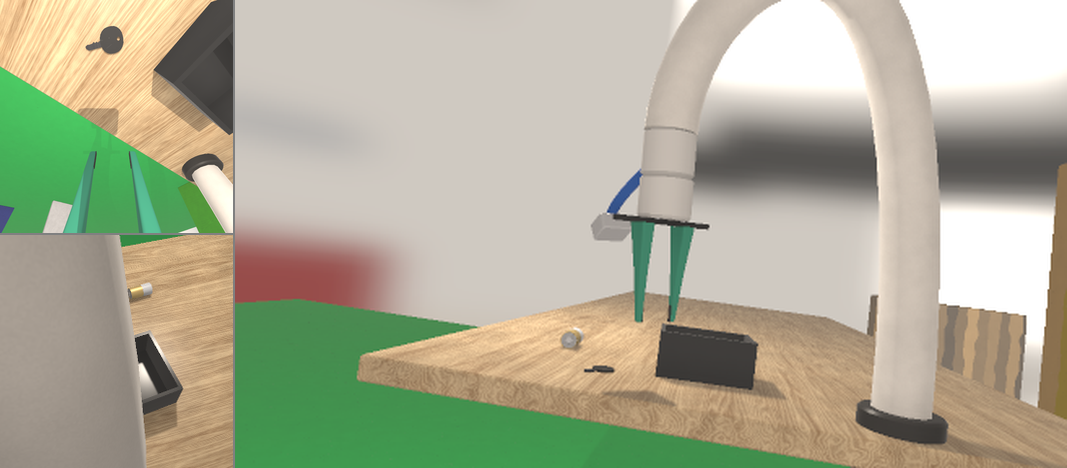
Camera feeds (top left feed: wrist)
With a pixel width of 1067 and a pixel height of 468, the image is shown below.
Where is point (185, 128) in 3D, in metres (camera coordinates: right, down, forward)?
(0.135, 0.024, 0.236)

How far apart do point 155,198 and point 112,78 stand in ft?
8.496

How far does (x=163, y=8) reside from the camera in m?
0.133

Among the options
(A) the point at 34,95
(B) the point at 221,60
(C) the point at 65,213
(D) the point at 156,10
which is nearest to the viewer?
(D) the point at 156,10

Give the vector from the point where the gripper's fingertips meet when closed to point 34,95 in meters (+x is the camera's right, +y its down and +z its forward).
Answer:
(-0.637, -0.202, 0.808)

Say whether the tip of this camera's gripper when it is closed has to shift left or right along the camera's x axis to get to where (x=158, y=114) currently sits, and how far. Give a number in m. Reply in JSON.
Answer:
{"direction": "right", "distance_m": 0.078}

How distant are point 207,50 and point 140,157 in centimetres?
149.8

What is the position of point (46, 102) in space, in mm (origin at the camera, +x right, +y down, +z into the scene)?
(-566, -113, 985)

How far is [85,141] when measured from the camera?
125.5 centimetres

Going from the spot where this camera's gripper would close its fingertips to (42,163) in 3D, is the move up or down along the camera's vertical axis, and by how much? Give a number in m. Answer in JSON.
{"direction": "down", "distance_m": 0.498}

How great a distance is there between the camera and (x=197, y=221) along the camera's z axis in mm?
1595

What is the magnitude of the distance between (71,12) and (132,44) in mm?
74

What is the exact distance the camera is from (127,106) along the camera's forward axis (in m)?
0.198

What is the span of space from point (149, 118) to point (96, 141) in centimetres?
111.5

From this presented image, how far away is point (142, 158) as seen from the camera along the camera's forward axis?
1.489 m

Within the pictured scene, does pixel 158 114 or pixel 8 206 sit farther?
pixel 8 206

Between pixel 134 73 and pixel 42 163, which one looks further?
pixel 42 163

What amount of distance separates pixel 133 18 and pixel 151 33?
0.027 metres

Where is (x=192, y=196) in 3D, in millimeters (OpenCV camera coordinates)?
(1112, 1167, 1777)

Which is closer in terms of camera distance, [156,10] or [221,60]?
[156,10]

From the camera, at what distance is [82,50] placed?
5.88 inches

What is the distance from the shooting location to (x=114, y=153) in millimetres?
1393

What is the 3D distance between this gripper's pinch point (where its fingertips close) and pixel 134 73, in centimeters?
11.0

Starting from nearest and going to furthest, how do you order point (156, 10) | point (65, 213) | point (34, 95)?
1. point (156, 10)
2. point (34, 95)
3. point (65, 213)

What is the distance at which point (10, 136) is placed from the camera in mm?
1149

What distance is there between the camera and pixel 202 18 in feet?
0.429

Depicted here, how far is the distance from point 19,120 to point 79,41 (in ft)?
3.998
